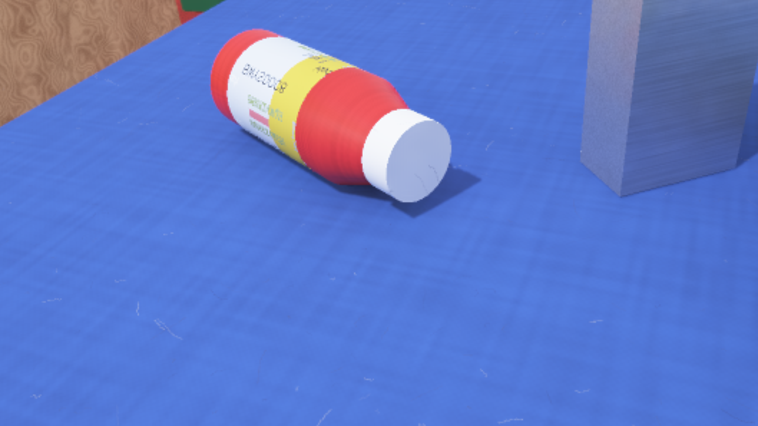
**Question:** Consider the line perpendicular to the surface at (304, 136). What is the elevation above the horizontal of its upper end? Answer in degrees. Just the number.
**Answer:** 11

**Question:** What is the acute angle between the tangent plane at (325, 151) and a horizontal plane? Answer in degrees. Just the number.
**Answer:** 86

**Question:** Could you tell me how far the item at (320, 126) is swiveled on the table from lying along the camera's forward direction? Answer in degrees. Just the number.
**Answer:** 36

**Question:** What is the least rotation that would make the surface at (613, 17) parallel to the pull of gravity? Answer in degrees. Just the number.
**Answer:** 0

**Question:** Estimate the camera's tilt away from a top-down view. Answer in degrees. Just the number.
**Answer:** 57

